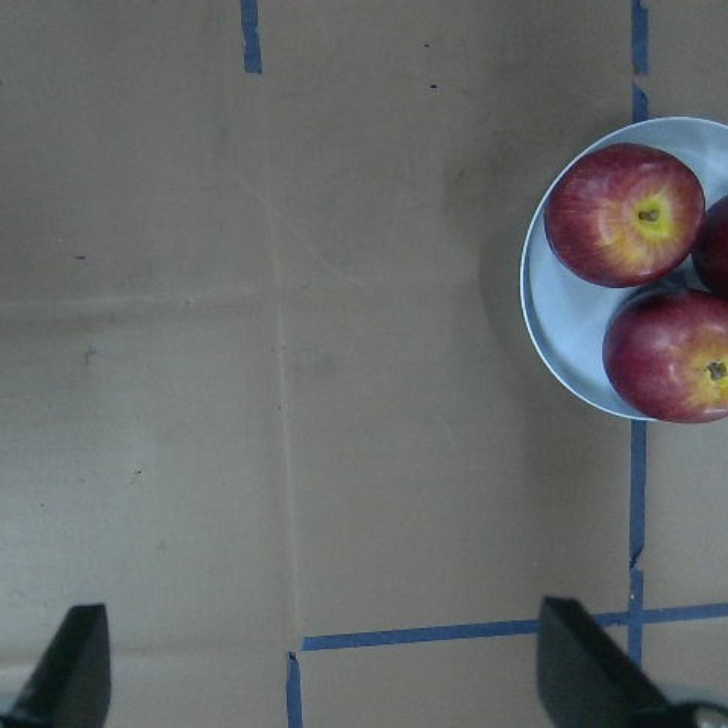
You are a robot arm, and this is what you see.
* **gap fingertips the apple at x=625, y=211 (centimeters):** 30.8
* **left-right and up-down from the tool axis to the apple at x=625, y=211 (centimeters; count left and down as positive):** -17.7, -11.9
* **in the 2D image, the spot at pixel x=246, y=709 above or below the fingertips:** below
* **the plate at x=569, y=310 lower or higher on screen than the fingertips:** higher
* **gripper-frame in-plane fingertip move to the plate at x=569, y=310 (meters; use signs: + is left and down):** -0.178, -0.066
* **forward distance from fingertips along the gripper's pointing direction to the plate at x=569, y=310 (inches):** 11.4
